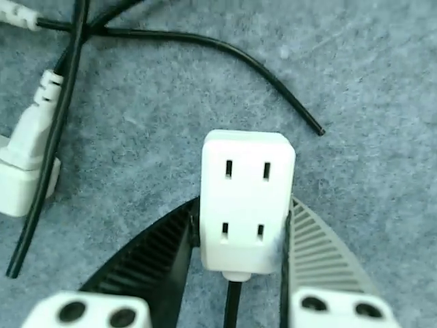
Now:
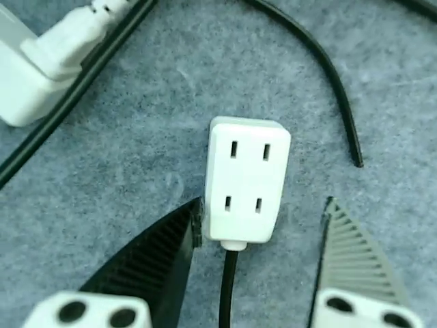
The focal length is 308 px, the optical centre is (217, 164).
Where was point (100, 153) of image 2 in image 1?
[100, 212]
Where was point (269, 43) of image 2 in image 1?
[190, 63]
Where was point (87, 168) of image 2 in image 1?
[96, 229]
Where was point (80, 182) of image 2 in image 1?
[96, 242]
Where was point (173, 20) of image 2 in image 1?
[106, 81]
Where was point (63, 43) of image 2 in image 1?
[25, 140]
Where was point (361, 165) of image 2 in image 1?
[322, 133]
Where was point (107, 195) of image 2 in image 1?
[120, 244]
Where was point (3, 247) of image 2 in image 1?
hidden
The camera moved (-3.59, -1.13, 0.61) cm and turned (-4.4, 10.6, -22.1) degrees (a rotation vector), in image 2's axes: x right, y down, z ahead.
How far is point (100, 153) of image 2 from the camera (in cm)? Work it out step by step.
Same point in image 1: (100, 212)
Lens distortion: small
Corrected for the turn = (100, 212) rotated by (4.4, -10.6, 22.1) degrees = (25, 129)
Shift in x = 25 - 100 = -75 px
Pixels from centre = 25 - 217 = -192 px
Depth = (focal length * move right - pixels from centre * move ahead) / shift = (308 * (-3.59) - (-192) * 0.61) / (-75) = (-1105.72 - (-117.12)) / (-75) = -988.6 / (-75) = 13.2 cm
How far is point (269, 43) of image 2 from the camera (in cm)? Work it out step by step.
Same point in image 1: (190, 63)
Lens distortion: small
Corrected for the turn = (190, 63) rotated by (4.4, -10.6, 22.1) degrees = (178, 20)
Shift in x = 178 - 269 = -91 px
Pixels from centre = 178 - 217 = -39 px
Depth = (focal length * move right - pixels from centre * move ahead) / shift = (308 * (-3.59) - (-39) * 0.61) / (-91) = (-1105.72 - (-23.79)) / (-91) = -1081.93 / (-91) = 11.9 cm
